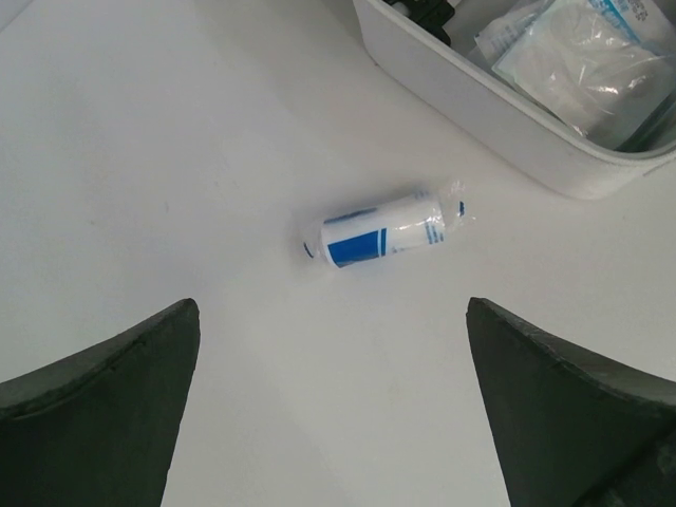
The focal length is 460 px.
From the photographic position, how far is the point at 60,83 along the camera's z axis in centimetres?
40.6

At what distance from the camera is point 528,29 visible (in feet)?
0.904

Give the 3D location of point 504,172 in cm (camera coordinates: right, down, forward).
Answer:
(11.4, -5.5, 31.1)

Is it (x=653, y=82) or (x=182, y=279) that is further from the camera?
(x=182, y=279)

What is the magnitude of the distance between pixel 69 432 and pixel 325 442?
265 mm

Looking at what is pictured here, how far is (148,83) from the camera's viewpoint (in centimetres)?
38.5

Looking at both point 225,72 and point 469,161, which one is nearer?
point 469,161

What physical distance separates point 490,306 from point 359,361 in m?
0.200

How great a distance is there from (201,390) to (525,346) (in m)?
0.294

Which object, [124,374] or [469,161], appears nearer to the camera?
[124,374]

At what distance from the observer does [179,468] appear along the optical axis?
0.343m

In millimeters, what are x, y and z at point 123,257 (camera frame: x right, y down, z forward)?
(-176, 3, 373)

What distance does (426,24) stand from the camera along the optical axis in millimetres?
321

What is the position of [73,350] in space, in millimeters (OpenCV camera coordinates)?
(-219, 80, 375)

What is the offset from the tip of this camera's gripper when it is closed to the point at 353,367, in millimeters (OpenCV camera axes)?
(12, 61, 171)

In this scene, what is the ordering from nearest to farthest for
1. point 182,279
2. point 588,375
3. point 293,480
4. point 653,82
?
point 588,375
point 653,82
point 293,480
point 182,279

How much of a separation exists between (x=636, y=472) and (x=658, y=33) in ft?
1.008

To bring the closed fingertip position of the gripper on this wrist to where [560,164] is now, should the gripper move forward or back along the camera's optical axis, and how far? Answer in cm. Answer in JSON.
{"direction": "forward", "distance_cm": 10.7}

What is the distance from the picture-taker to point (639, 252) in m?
0.286

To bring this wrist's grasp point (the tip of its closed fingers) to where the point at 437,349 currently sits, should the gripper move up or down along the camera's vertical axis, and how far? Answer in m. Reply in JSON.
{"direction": "down", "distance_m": 0.046}

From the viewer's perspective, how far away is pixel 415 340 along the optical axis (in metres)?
0.313

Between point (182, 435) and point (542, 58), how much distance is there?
14.16 inches

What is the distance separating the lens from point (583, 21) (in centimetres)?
27.1

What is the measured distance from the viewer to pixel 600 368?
0.290ft

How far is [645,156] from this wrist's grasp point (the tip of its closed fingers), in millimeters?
177

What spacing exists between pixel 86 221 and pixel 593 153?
0.377 meters

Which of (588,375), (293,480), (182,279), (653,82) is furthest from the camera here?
(182,279)
